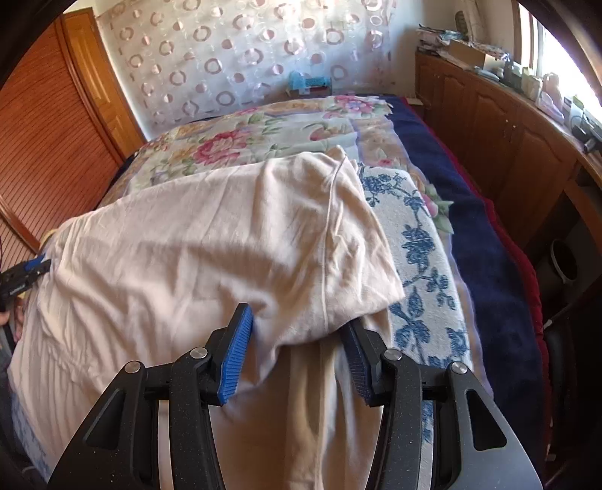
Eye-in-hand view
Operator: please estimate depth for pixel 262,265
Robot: 14.1 cm
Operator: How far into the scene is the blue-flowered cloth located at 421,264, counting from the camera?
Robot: 13.4 cm
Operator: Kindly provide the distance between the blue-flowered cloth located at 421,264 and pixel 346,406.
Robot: 9.7 cm
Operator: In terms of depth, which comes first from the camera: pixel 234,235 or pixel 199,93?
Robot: Pixel 234,235
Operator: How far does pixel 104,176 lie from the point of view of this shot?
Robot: 86.4 cm
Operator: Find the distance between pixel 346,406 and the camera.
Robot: 9.4 cm
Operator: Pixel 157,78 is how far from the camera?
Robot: 128.1 cm
